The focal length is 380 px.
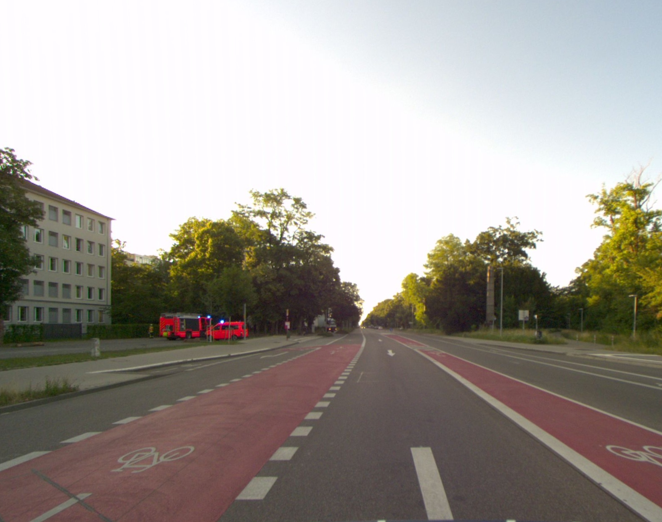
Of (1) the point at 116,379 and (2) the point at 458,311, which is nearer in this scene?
(1) the point at 116,379

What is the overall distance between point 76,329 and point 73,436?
4529 centimetres

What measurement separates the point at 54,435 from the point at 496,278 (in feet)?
228

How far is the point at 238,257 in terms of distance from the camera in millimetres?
66673

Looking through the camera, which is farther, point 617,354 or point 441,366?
point 617,354

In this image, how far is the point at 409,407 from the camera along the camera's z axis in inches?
289

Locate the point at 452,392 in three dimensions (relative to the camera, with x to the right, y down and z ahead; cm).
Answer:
(300, 321, 874)

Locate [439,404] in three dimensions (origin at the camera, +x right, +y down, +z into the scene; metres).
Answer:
(2.29, 3.00, 7.46)

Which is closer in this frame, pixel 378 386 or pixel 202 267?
pixel 378 386

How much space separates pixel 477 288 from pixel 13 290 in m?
59.2

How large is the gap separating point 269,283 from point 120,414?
4615 cm

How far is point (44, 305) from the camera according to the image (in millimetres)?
52104

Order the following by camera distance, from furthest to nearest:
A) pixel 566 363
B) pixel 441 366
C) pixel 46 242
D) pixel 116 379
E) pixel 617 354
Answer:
1. pixel 46 242
2. pixel 617 354
3. pixel 566 363
4. pixel 441 366
5. pixel 116 379

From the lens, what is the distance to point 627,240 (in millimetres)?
42327

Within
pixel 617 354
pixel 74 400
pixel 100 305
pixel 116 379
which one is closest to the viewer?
pixel 74 400

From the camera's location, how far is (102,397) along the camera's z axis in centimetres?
1036

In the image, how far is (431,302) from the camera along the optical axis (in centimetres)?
6366

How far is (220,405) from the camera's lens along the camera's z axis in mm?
8378

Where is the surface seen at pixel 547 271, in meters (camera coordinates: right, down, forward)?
(36.42, 1.52, 60.61)

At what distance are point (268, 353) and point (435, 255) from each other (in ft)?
192

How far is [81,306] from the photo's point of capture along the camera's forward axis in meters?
56.9

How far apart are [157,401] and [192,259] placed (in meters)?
55.6

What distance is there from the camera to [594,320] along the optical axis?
56.1 m
